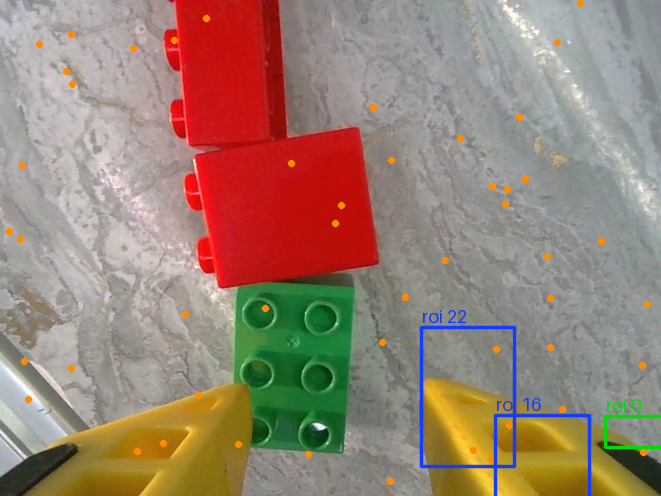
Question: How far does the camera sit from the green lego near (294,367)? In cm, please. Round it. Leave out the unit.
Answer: 11

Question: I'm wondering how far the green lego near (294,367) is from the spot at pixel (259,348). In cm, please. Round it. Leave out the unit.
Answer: 1

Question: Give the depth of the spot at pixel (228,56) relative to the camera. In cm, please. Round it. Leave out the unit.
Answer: 9

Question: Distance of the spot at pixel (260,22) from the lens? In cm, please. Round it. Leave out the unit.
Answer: 9

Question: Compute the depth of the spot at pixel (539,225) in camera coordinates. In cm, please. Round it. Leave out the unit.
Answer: 12

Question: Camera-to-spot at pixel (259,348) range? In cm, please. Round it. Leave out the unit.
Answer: 11

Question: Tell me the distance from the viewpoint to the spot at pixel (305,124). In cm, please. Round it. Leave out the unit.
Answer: 12

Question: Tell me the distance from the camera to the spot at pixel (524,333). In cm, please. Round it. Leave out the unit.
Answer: 13

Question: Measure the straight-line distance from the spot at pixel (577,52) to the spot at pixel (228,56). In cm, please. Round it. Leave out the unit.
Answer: 10

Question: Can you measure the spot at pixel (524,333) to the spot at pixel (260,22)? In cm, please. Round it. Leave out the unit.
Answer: 11

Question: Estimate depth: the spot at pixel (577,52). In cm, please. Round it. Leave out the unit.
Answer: 12

